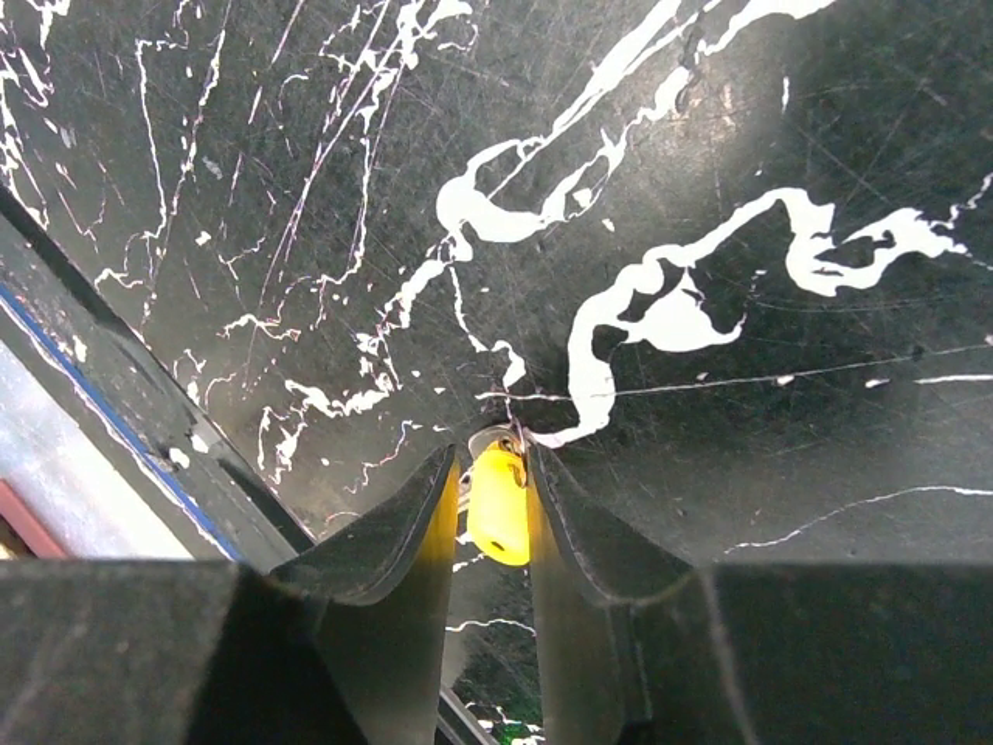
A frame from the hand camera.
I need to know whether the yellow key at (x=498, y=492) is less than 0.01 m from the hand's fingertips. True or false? false
